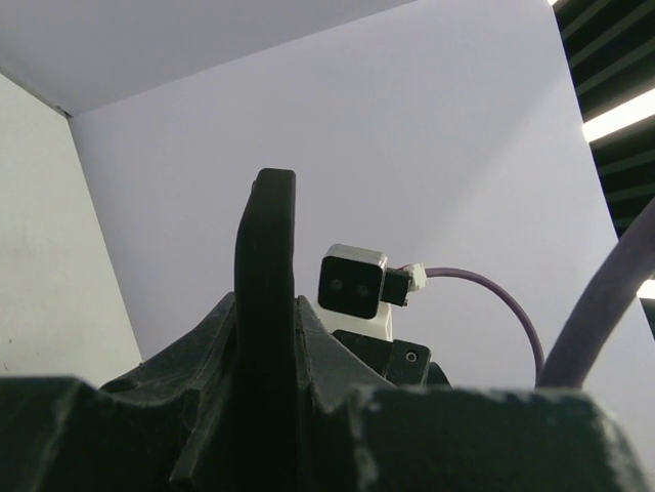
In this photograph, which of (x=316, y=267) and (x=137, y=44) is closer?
(x=137, y=44)

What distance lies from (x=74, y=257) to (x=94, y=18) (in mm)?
336

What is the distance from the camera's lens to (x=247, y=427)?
8.5 centimetres

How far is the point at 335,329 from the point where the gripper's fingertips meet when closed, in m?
0.16

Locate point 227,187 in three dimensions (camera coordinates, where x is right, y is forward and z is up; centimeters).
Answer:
(-18.6, 81.0, 10.9)

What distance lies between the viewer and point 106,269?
0.70 metres

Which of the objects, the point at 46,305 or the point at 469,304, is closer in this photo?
the point at 46,305

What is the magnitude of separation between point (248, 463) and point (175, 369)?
0.080 feet

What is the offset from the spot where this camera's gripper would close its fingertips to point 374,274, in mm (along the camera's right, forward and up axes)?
(49, 146, 0)

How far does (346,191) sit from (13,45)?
564 mm

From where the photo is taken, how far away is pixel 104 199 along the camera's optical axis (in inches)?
30.87

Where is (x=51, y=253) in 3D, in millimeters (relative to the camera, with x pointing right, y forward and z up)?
(-360, 543, -10)

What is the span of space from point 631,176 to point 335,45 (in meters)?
2.21

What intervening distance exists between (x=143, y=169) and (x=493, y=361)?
29.10 inches

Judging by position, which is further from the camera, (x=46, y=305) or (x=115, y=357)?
(x=115, y=357)

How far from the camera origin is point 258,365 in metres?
0.08

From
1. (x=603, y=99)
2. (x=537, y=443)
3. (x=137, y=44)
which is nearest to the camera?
(x=537, y=443)

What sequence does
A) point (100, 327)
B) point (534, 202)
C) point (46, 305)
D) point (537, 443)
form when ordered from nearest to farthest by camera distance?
point (537, 443)
point (46, 305)
point (100, 327)
point (534, 202)

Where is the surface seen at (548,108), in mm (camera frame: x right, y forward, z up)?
(418, 886, 262)

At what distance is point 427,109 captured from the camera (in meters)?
0.86

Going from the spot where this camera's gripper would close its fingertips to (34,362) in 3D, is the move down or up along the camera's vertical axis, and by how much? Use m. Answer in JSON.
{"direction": "down", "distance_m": 0.105}

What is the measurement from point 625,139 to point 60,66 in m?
2.62

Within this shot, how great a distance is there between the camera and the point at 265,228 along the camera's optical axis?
0.08m

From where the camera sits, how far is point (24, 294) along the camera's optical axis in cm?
45.7

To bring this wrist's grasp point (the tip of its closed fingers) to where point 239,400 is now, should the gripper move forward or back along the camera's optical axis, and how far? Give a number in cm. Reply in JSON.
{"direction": "back", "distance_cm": 6.4}

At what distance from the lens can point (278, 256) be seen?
8.3 cm

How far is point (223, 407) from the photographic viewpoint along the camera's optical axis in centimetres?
6.4
